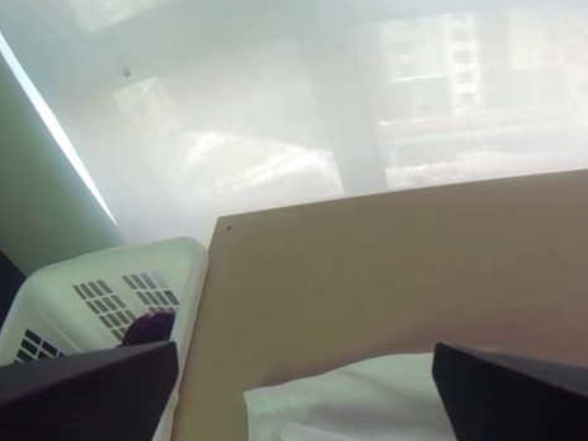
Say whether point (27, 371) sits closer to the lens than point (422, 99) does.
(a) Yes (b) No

(a)

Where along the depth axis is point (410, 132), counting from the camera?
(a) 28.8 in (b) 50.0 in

(a)

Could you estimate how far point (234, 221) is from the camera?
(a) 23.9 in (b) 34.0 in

(a)

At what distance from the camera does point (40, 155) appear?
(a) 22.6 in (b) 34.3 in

(b)

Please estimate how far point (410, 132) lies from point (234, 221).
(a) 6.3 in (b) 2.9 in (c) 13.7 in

(c)

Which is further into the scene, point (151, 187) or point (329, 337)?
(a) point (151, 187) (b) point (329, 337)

(a)

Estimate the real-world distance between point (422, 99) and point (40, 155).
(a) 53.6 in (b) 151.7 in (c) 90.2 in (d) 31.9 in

(d)

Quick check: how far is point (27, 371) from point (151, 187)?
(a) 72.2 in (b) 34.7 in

(b)

